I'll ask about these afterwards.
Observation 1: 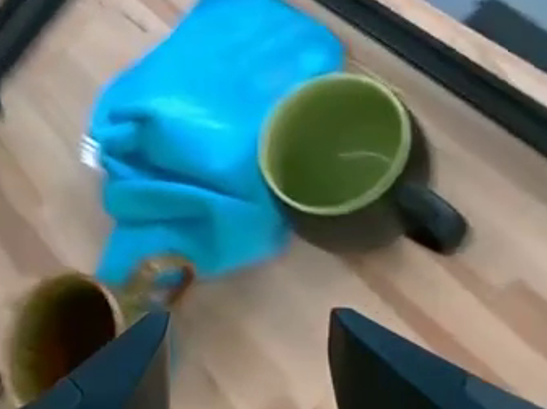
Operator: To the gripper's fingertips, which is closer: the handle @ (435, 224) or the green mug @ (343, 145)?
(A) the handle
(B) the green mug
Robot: A
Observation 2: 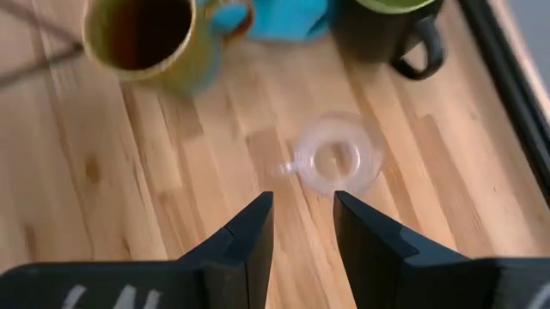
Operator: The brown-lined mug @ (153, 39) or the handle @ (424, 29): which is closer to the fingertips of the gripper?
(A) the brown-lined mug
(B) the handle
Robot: B
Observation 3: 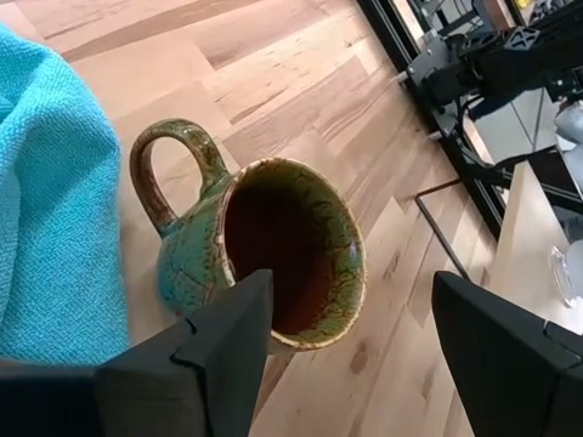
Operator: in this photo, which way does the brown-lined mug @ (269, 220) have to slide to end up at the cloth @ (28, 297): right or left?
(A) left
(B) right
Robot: A
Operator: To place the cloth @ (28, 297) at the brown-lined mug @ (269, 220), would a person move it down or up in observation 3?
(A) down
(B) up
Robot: B
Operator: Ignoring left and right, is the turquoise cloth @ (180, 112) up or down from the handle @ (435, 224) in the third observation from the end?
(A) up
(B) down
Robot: A
